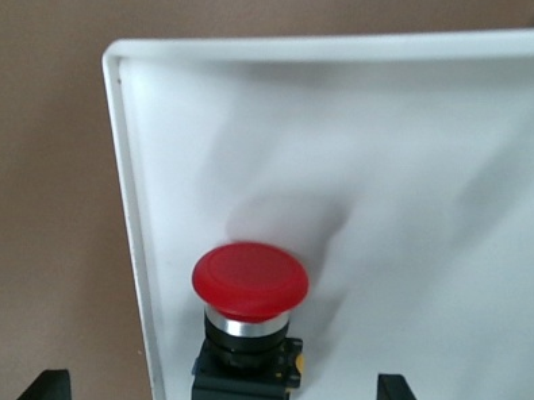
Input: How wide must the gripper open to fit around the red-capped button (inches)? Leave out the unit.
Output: 1.5
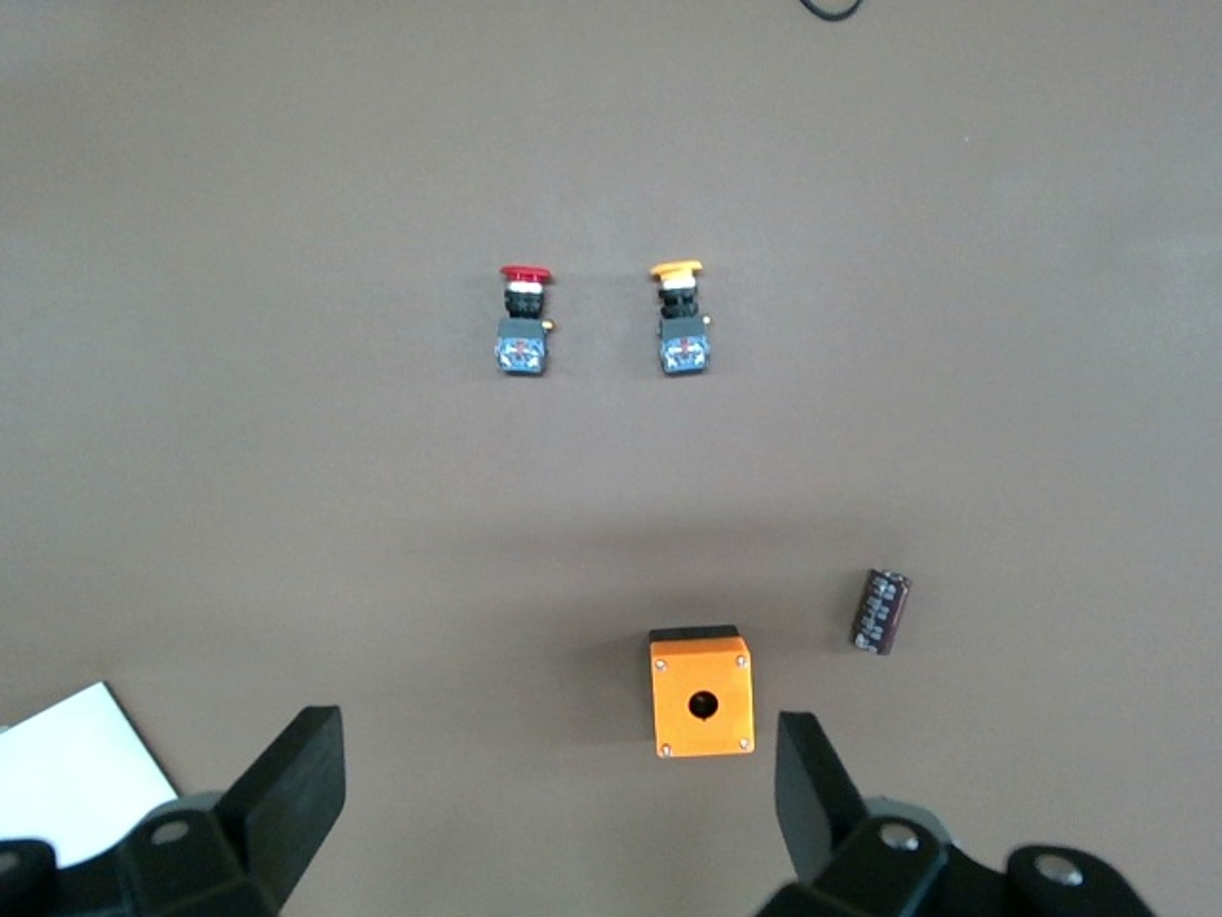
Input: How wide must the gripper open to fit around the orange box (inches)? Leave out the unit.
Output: 2.8
